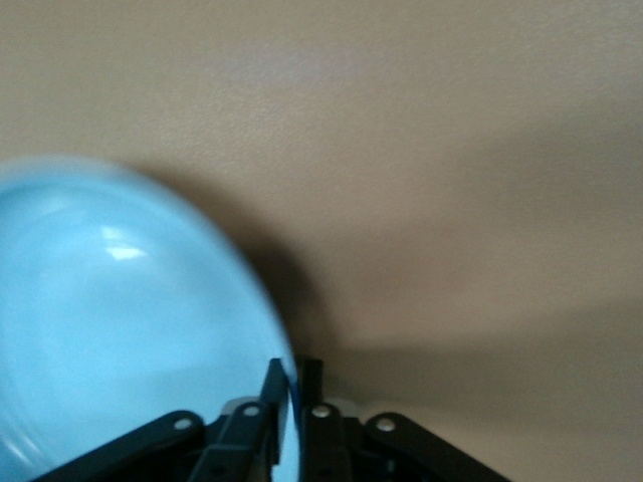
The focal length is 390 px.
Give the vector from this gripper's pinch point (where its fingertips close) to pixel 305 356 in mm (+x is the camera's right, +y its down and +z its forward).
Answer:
(3, -10, 4)

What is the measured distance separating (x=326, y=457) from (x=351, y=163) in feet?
0.312

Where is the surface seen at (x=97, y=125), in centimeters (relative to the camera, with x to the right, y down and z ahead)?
(-9.9, -5.1, 16.8)

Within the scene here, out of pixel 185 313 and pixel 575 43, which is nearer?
pixel 575 43

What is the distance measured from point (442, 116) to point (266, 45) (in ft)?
0.223

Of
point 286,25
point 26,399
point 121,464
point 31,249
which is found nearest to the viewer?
point 121,464

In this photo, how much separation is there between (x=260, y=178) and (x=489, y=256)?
90mm

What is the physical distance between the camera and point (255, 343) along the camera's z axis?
17.0cm

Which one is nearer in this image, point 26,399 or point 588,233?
point 588,233

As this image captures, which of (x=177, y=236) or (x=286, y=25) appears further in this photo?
(x=177, y=236)

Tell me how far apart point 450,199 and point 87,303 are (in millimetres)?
177

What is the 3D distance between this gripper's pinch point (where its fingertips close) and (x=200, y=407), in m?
0.059

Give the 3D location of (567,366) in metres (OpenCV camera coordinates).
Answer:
(0.087, 0.044, 0.138)

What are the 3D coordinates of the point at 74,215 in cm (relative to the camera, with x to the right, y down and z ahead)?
(-11.4, -1.2, 17.6)

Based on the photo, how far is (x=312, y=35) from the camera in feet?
0.442

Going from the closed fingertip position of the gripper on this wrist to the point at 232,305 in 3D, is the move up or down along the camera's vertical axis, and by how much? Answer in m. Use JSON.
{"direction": "up", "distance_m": 0.032}

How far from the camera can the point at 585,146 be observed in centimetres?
12.1

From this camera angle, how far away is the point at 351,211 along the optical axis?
14.6 centimetres

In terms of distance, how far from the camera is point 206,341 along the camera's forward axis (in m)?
0.178

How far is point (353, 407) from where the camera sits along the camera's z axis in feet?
0.539

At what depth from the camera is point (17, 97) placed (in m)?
0.176

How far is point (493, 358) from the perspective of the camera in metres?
0.145

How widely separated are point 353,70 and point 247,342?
4.67 inches

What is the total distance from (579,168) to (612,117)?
0.017 meters

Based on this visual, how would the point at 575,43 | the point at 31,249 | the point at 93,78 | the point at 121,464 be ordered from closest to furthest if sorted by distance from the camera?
the point at 121,464
the point at 575,43
the point at 93,78
the point at 31,249

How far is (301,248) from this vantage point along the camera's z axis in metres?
0.156

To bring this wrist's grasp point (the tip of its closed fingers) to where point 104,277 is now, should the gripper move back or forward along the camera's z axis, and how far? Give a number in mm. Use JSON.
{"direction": "forward", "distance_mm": 20}
